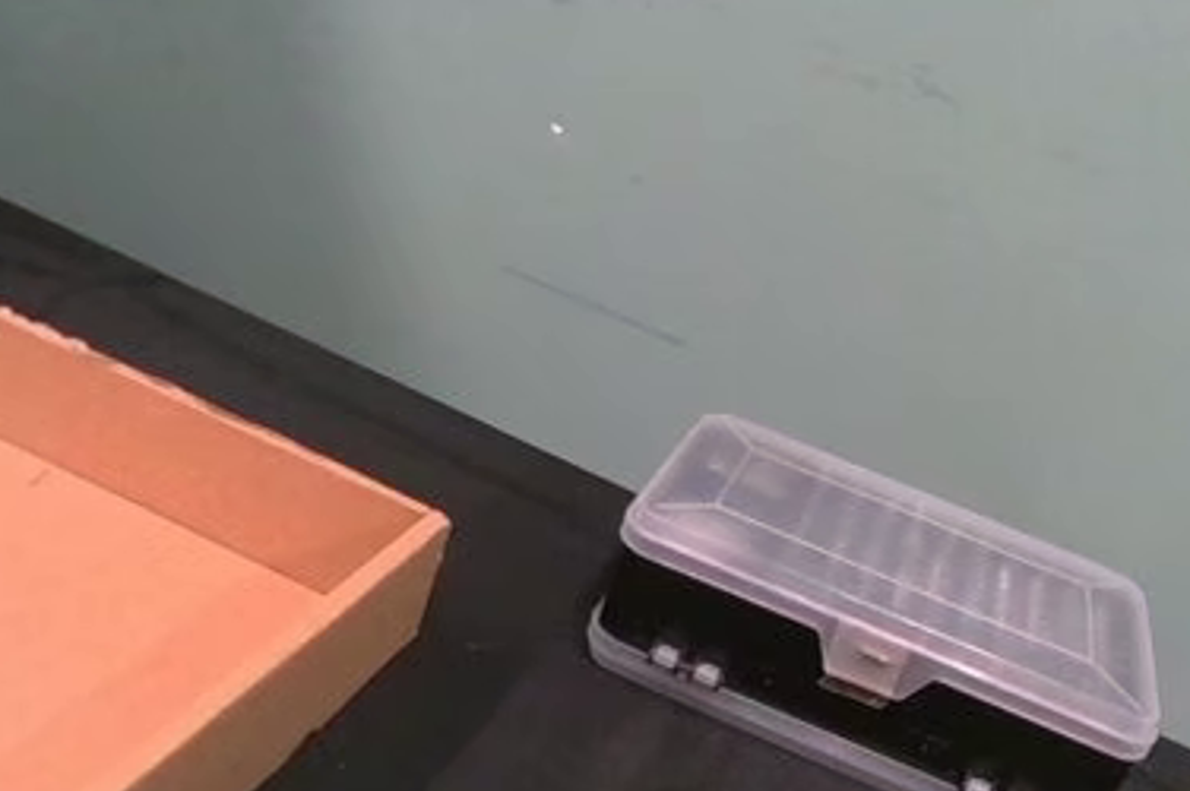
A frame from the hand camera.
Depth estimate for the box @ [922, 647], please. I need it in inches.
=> ~13.2 in.
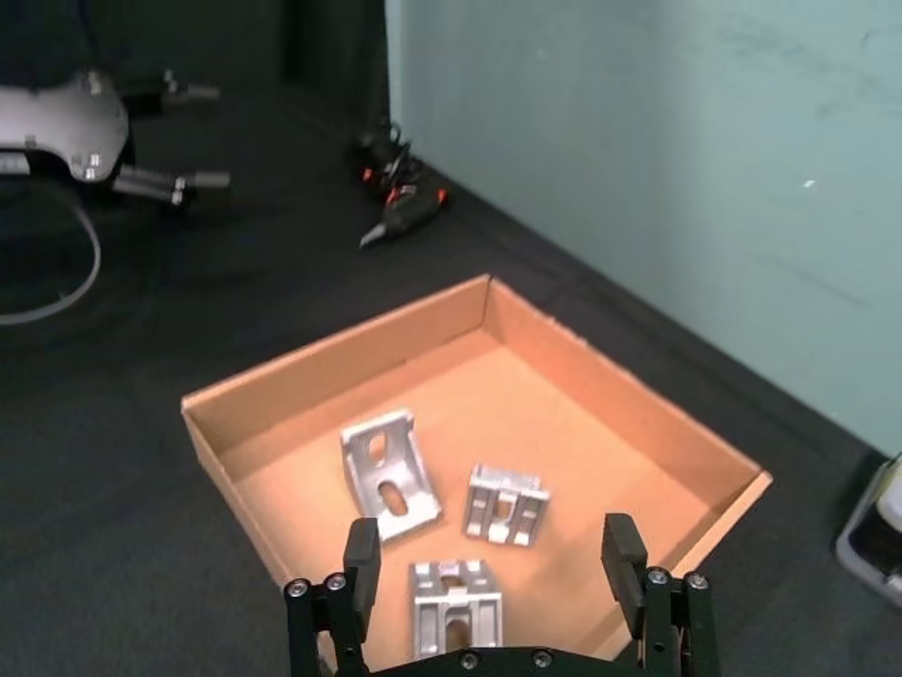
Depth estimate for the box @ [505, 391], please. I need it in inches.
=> ~13.7 in.
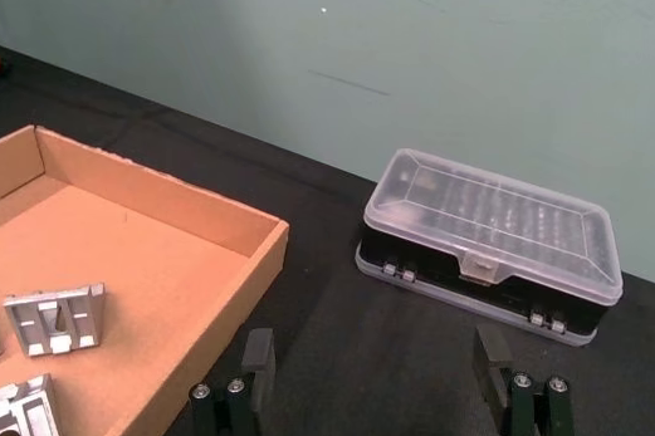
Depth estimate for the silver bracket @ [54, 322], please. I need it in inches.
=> ~9.2 in.
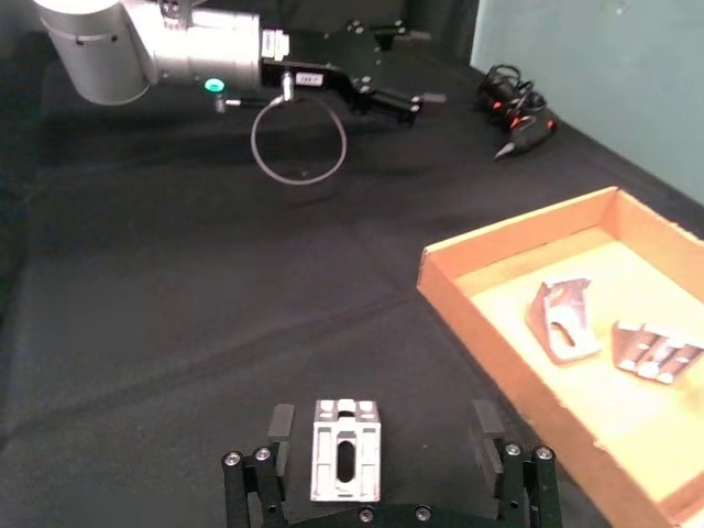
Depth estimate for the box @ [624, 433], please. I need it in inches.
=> ~10.0 in.
